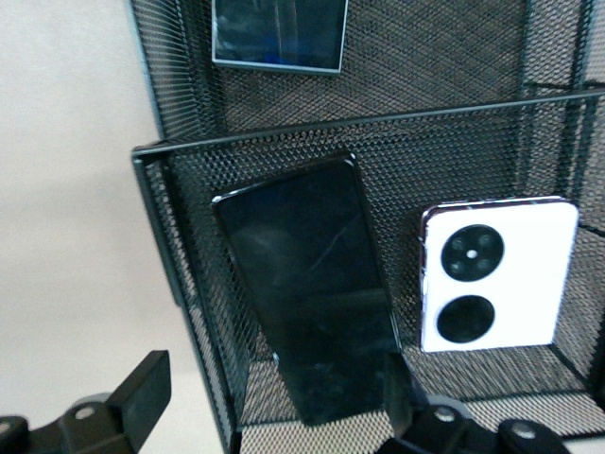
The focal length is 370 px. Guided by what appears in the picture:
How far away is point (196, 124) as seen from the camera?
0.760ft

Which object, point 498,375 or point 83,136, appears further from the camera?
point 83,136

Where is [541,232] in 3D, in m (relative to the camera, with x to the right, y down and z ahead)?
(0.117, 0.002, 0.180)

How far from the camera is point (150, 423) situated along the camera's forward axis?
13.1 cm

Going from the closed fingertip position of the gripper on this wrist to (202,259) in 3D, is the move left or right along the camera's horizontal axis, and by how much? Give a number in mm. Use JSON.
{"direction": "left", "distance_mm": 45}

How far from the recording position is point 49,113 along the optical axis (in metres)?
0.289

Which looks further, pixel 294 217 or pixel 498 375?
pixel 498 375

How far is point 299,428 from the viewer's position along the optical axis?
0.239 meters

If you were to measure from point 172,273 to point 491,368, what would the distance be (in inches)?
9.08

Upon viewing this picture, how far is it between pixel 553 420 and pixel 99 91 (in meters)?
0.394

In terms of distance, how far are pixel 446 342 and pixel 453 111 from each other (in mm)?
129

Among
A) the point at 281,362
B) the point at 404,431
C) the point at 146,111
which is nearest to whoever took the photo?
the point at 404,431

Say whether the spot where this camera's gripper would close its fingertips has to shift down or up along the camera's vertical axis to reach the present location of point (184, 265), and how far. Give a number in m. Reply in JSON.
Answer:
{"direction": "up", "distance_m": 0.041}

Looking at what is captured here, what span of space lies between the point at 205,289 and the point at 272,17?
0.154 metres

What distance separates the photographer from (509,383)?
0.251m

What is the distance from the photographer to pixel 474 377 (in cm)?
25.5

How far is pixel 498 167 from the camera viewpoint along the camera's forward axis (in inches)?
12.15

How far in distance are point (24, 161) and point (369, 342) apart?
31.2cm

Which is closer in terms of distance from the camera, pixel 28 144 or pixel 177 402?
pixel 28 144

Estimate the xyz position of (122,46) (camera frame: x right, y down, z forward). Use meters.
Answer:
(-0.138, -0.137, 0.273)

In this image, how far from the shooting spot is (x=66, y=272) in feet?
1.118

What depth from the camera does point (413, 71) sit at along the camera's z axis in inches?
11.08

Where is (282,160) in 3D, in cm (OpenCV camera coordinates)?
(-1.1, -3.5, 18.5)

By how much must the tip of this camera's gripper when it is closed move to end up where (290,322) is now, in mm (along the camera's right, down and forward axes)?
(3, -10, 32)

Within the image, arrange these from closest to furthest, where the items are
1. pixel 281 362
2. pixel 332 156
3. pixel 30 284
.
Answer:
1. pixel 332 156
2. pixel 281 362
3. pixel 30 284

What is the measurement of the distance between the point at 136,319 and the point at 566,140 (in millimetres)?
392

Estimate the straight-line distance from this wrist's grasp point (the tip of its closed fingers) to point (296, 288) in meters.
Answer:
0.039
